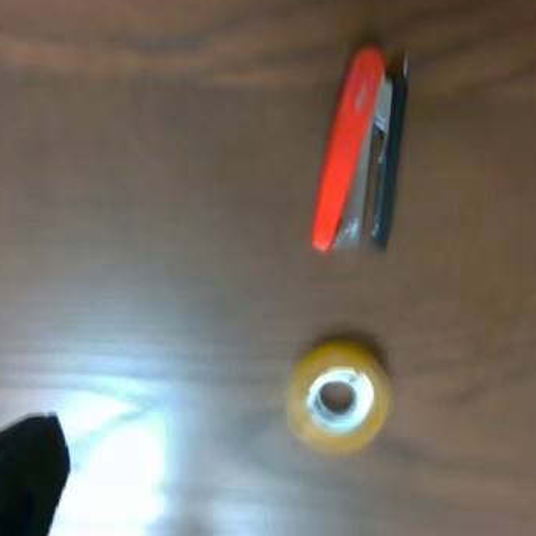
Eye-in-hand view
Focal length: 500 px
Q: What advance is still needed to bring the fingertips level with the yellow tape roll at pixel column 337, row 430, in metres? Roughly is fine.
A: 0.15
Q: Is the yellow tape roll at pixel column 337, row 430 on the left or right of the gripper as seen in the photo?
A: right
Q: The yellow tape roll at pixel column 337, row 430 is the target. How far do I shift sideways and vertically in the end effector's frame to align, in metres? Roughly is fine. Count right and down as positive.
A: (0.02, 0.13)
